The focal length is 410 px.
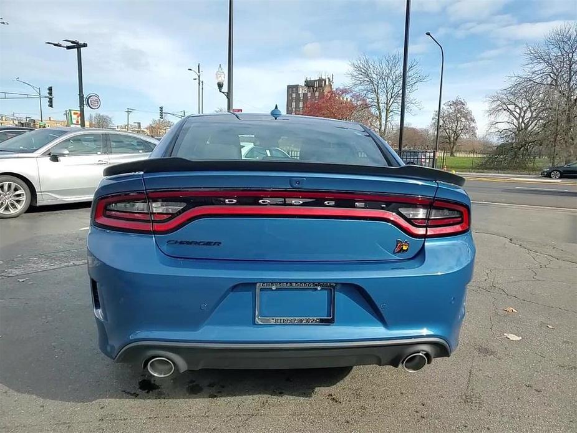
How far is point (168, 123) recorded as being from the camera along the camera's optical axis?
7362 cm

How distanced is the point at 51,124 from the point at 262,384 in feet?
279

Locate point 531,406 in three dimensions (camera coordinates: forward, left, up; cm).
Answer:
(233, -138, -108)

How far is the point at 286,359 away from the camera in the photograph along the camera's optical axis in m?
1.94

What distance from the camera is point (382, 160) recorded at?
9.07 ft

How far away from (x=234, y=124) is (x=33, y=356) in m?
2.14

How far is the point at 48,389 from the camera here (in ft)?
7.84

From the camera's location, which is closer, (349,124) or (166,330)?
(166,330)

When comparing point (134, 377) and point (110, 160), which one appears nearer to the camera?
point (134, 377)

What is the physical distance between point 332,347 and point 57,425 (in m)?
1.47

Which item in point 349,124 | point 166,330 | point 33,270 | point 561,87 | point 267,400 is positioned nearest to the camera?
point 166,330

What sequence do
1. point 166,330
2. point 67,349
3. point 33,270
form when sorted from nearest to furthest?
point 166,330 < point 67,349 < point 33,270

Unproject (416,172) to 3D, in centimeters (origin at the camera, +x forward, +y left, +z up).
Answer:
(211, -67, 23)

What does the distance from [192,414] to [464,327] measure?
229 centimetres

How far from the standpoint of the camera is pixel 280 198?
1.92m

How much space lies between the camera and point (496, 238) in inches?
270

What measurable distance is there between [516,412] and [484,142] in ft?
217

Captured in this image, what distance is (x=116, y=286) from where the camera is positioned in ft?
6.24

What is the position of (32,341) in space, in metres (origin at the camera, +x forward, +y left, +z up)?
(2.96, 1.86, -0.91)

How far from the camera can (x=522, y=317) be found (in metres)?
3.60

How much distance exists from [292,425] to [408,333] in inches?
30.8

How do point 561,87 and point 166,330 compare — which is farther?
point 561,87

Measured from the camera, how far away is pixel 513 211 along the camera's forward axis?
10289 mm
